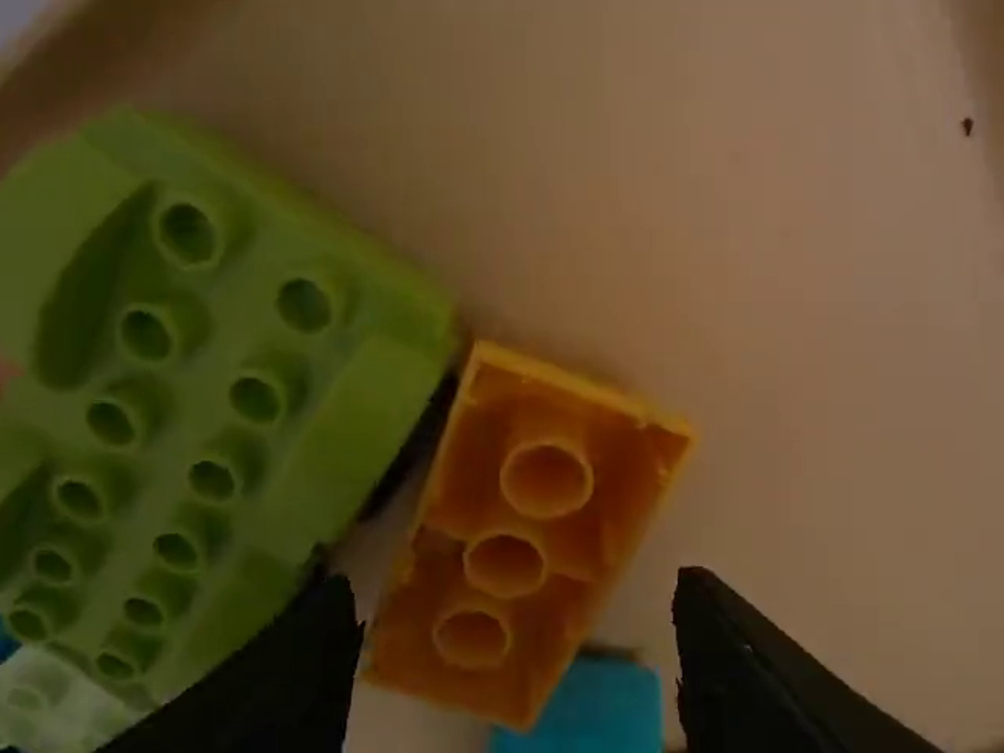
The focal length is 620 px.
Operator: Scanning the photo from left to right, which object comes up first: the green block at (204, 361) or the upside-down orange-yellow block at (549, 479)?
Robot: The green block.
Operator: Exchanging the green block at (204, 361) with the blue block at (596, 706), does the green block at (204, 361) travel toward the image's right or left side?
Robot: Right.
